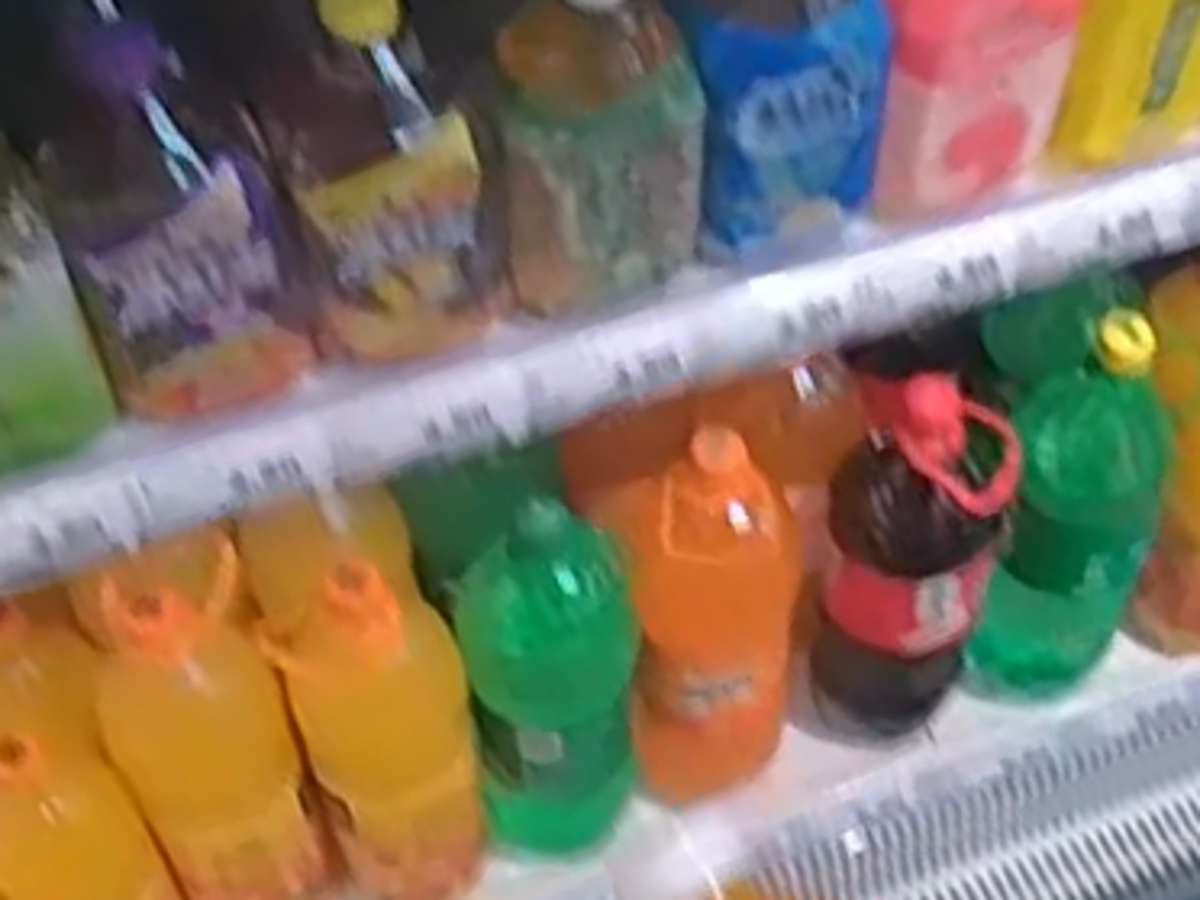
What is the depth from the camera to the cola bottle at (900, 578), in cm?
111.7
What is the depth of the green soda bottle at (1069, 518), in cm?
115.3
